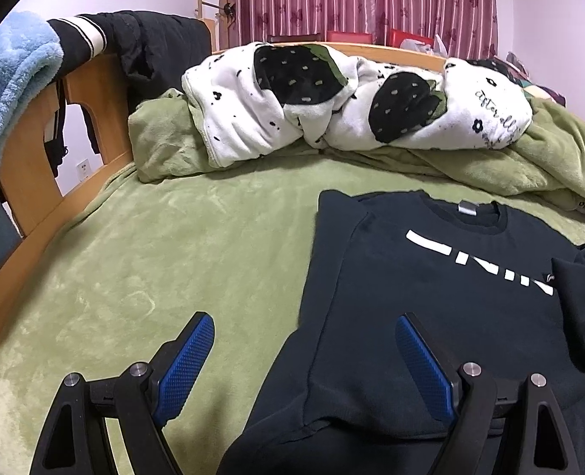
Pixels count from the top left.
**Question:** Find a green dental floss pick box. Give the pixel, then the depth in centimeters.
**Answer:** no green dental floss pick box visible

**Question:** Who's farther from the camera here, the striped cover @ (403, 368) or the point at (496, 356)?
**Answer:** can't see any striped cover

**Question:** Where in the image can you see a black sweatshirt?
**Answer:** (416, 290)

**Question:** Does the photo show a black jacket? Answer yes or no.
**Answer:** yes

